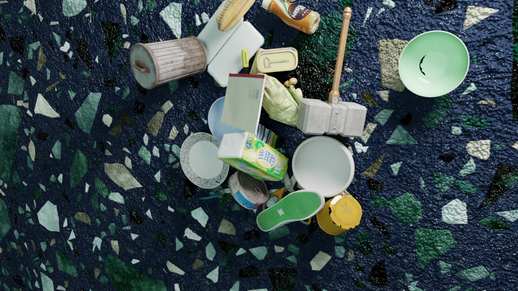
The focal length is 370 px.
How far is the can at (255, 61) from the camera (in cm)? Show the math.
Endpoints: (259, 48), (254, 73)
Physical span ≈ 7.7 cm
Span in the image = √((259 − 254)² + (73 − 48)²) = 25 px
Depth = focal length × physical span ÷ span in the image = 370 × 7.7 ÷ 25 = 114.0 cm
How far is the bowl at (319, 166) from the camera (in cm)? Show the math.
Endpoints: (291, 166), (354, 166)
Physical span ≈ 18.0 cm
Span in the image = 354 − 291 = 63 px
Depth = focal length × physical span ÷ span in the image = 370 × 18.0 ÷ 63 = 105.7 cm
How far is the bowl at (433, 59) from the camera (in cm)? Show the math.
Endpoints: (398, 63), (469, 63)
Physical span ≈ 17.0 cm
Span in the image = 469 − 398 = 71 px
Depth = focal length × physical span ÷ span in the image = 370 × 17.0 ÷ 71 = 88.6 cm
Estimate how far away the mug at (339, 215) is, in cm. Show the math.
Endpoints: (316, 214), (362, 214)
Physical span ≈ 12.8 cm
Span in the image = 362 − 316 = 46 px
Depth = focal length × physical span ÷ span in the image = 370 × 12.8 ÷ 46 = 103.0 cm
